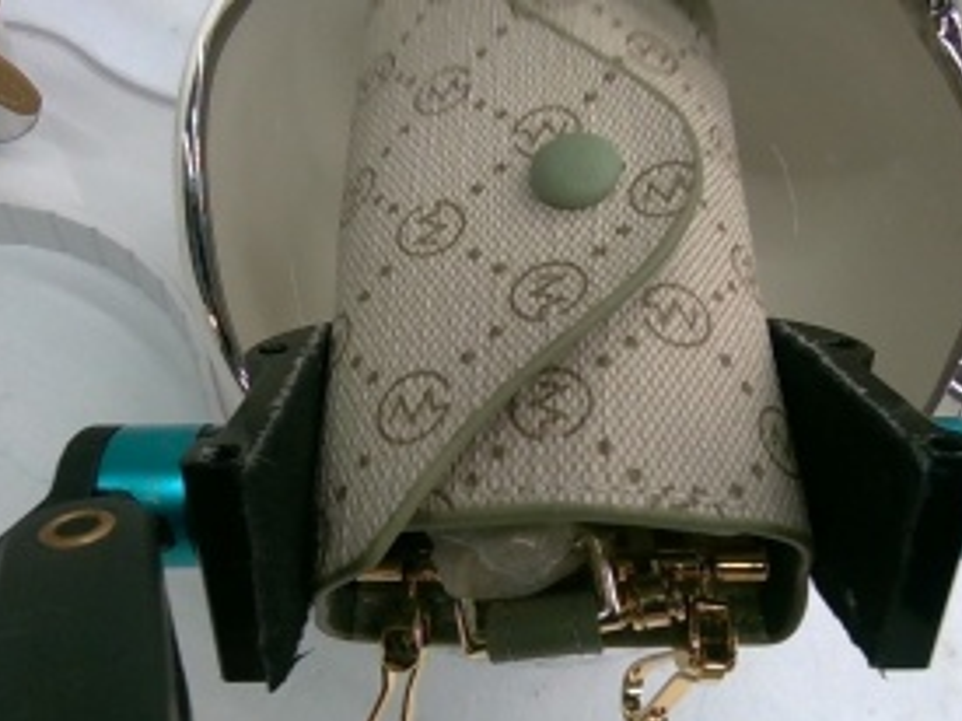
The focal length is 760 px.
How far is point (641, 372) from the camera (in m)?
0.088
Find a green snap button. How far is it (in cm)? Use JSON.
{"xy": [578, 162], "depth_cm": 9.5}
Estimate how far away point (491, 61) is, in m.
0.106
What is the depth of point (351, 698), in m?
0.160
